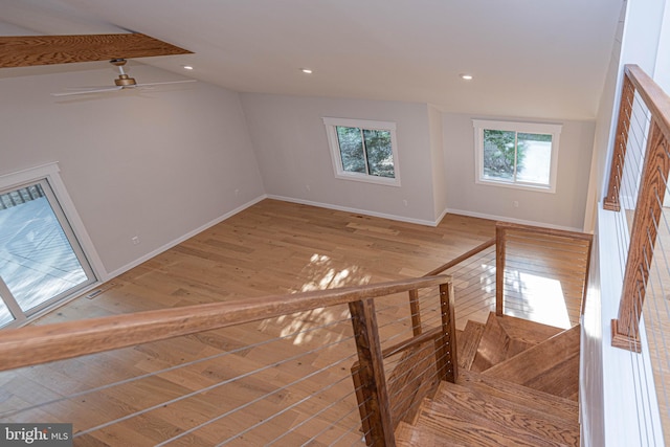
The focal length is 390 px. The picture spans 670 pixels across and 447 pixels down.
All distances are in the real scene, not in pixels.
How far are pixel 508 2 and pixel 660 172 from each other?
1653mm

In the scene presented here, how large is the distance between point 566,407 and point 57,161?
6.01 metres

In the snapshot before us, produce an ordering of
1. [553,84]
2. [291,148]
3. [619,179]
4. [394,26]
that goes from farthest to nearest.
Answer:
[291,148] > [553,84] > [394,26] > [619,179]

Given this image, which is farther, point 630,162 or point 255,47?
point 255,47

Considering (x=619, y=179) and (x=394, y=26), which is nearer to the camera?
(x=619, y=179)

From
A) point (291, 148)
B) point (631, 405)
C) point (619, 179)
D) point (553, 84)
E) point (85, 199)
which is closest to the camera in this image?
point (631, 405)

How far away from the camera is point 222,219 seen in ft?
24.3

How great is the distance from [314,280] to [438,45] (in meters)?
3.34

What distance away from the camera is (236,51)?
4.32 meters

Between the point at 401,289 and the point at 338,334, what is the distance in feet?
9.59

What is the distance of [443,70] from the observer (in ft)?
12.6

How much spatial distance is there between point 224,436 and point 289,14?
3465 millimetres

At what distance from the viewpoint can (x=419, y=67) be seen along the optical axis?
3859 millimetres

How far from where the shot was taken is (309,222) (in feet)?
23.0

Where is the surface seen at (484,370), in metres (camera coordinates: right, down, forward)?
(1.15, 1.13, 3.04)

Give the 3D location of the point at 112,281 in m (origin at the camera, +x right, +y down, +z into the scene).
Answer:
(-3.30, 0.86, 5.85)

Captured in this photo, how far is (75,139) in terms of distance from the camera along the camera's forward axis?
17.3 feet

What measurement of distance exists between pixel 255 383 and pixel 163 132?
433cm

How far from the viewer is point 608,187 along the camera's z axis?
7.23ft

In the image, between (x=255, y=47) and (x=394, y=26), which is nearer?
(x=394, y=26)

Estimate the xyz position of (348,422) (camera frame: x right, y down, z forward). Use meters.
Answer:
(0.11, 1.71, 3.38)

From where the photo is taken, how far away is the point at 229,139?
24.1ft

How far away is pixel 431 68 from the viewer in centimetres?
383
